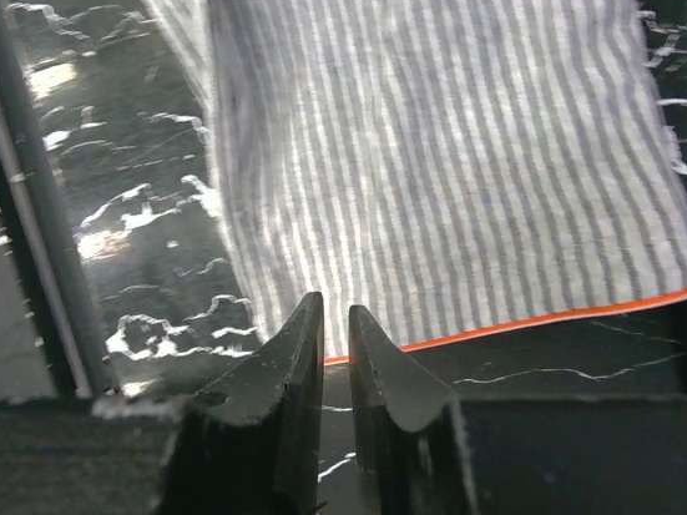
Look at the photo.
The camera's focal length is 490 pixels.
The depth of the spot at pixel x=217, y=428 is 4.9 cm.
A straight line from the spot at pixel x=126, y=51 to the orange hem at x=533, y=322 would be 20.2 cm long.
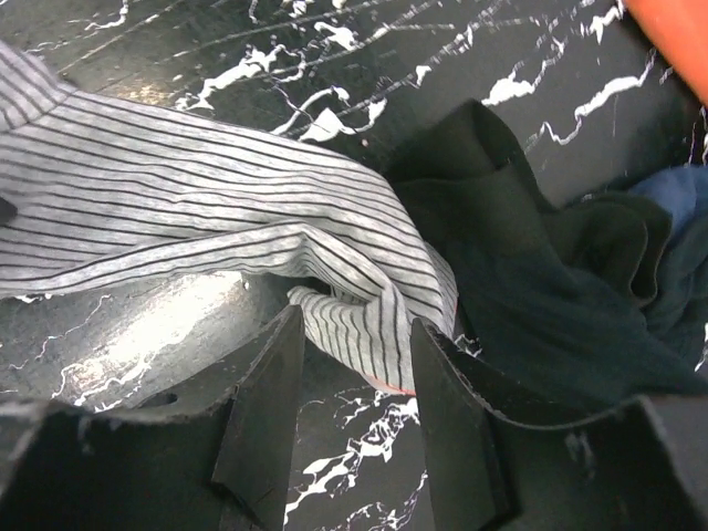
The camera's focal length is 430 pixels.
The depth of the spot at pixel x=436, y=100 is 24.2 cm.
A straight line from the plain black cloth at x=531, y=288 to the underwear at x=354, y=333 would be 8.6 cm long.
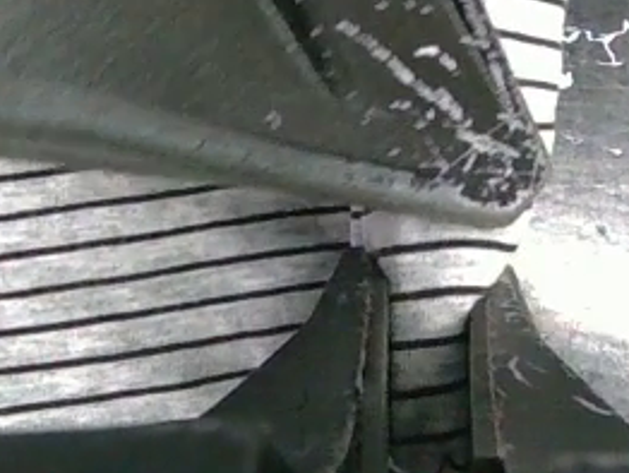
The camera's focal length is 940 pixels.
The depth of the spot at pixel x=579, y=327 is 16.0 cm.
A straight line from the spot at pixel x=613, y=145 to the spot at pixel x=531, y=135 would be 5.2 cm long.
